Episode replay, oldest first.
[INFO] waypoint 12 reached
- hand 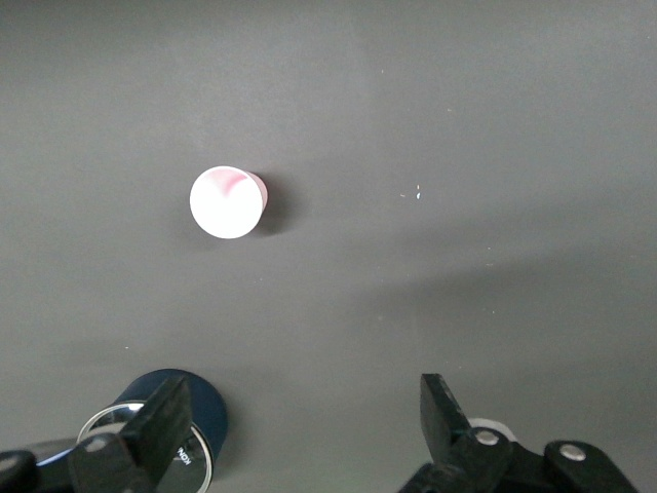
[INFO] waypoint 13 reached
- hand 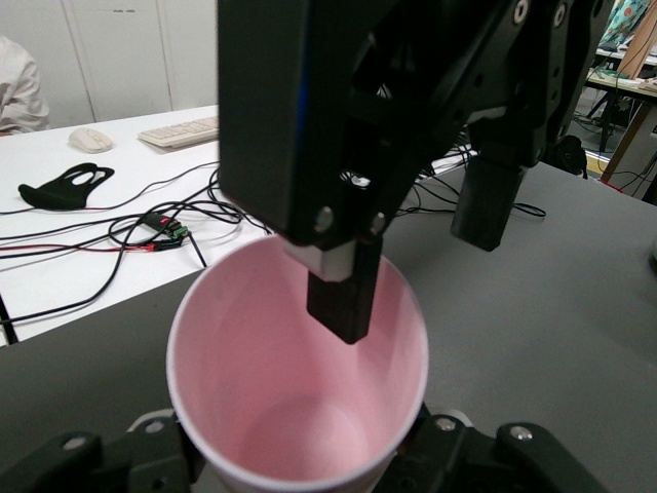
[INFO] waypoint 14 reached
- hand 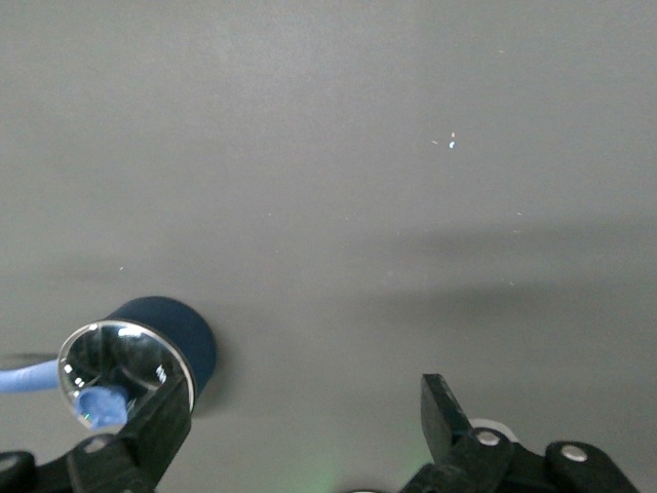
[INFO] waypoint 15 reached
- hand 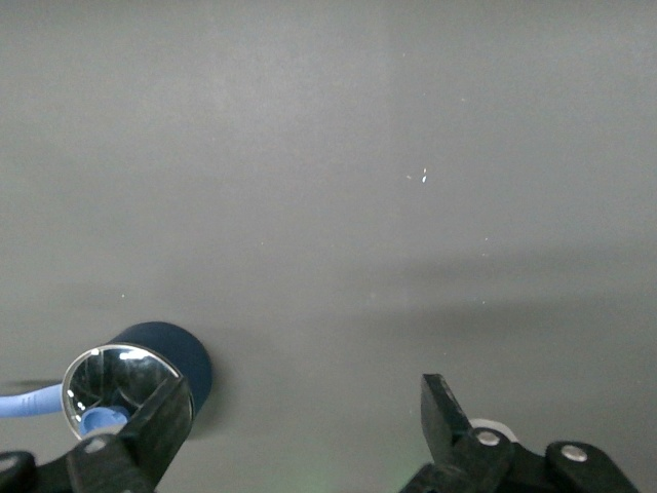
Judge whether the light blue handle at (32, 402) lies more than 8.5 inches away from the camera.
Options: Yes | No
Yes
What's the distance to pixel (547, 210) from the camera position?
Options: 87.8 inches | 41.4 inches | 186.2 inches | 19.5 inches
19.5 inches
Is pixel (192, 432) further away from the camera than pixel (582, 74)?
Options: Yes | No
Yes
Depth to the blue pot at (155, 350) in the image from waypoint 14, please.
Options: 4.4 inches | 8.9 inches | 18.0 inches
18.0 inches
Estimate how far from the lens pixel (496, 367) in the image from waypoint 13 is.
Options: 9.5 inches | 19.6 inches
19.6 inches
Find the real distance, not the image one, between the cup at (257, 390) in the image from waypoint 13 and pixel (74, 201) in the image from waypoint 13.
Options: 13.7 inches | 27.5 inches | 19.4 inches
27.5 inches
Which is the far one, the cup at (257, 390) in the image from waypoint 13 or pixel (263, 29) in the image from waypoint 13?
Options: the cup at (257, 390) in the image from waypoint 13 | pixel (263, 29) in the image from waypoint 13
the cup at (257, 390) in the image from waypoint 13
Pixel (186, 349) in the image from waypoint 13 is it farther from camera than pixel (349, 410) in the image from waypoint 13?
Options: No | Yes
No
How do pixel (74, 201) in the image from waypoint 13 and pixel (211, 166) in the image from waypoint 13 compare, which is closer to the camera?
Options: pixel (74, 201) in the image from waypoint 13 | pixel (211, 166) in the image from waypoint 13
pixel (74, 201) in the image from waypoint 13
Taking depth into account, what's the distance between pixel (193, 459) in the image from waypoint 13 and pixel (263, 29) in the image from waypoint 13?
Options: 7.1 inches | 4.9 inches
4.9 inches
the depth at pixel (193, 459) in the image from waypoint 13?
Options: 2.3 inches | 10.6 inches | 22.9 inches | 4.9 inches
4.9 inches
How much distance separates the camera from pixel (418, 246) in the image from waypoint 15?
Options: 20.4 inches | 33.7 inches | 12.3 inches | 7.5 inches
20.4 inches
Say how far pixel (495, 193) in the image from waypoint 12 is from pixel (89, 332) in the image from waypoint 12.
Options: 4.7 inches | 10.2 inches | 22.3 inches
22.3 inches
